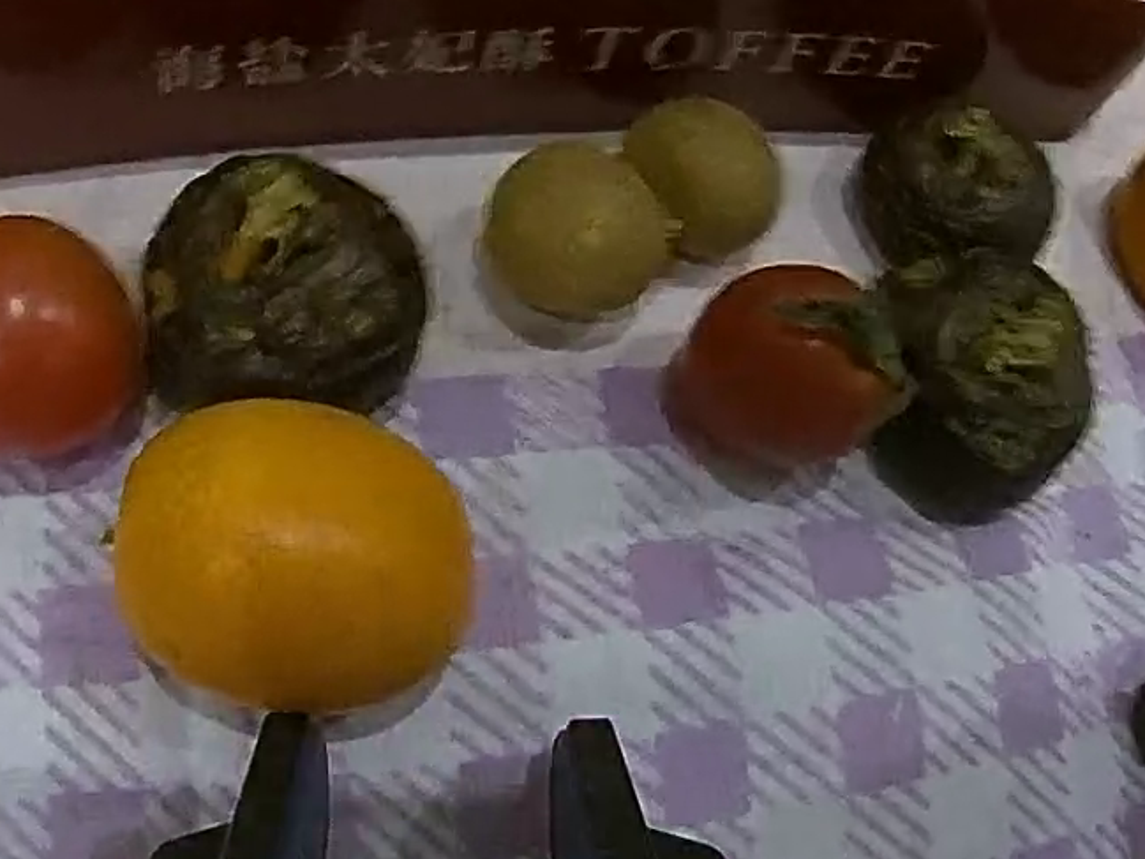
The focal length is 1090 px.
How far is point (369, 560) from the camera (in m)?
0.111
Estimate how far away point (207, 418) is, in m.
0.116
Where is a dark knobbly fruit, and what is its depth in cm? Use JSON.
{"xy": [283, 279], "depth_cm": 12.9}
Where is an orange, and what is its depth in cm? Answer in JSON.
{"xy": [293, 556], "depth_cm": 10.9}
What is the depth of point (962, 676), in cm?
14.2
